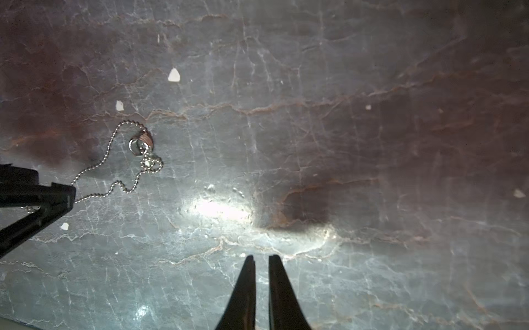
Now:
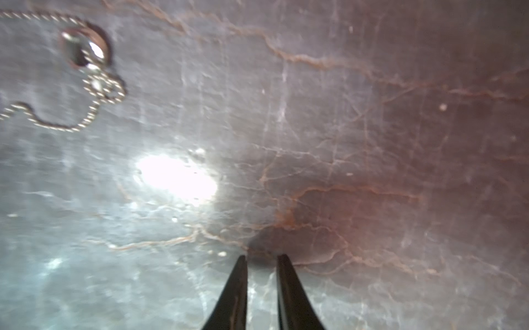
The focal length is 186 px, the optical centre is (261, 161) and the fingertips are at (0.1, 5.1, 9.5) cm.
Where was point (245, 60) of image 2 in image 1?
[223, 122]
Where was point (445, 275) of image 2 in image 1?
[434, 239]
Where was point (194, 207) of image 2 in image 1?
[216, 224]
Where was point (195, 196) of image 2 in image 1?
[215, 216]
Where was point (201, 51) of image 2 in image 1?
[197, 126]
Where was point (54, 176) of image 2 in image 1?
[134, 223]
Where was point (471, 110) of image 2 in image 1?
[392, 102]
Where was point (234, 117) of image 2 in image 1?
[225, 158]
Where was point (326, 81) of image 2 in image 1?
[276, 118]
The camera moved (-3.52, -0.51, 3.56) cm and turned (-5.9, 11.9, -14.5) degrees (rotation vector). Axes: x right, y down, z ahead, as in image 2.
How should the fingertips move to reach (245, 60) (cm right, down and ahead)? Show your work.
In image 1: (223, 122)
Lens distortion: small
With the camera's turn undone = (223, 122) rotated by (5.9, -11.9, 14.5) degrees = (194, 84)
Disparity in x = 194 - 245 = -51 px
Pixels from centre = 194 - 261 = -67 px
Depth = (focal length * move right - pixels from centre * move ahead) / disparity = (186 * (-3.52) - (-67) * 3.56) / (-51) = (-654.72 - (-238.52)) / (-51) = -416.2 / (-51) = 8.2 cm
Right of the camera ≈ -0.7 cm
Down from the camera ≈ -4.2 cm
Offset = (right, down, depth) - fingertips = (-0.7, -4.2, 8.2) - (0.1, 5.1, 9.5) = (-0.8, -9.3, -1.3) cm
Would the fingertips close on that exact spot? no
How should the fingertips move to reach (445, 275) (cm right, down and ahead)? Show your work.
In image 1: (434, 239)
Lens distortion: small
With the camera's turn undone = (434, 239) rotated by (5.9, -11.9, 14.5) degrees = (351, 238)
Disparity in x = 351 - 445 = -94 px
Pixels from centre = 351 - 261 = 90 px
Depth = (focal length * move right - pixels from centre * move ahead) / disparity = (186 * (-3.52) - 90 * 3.56) / (-94) = (-654.72 - 320.4) / (-94) = -975.12 / (-94) = 10.4 cm
Right of the camera ≈ 10.4 cm
Down from the camera ≈ 6.0 cm
Offset = (right, down, depth) - fingertips = (10.4, 6.0, 10.4) - (0.1, 5.1, 9.5) = (10.3, 0.9, 0.9) cm
Would the fingertips close on that exact spot? no
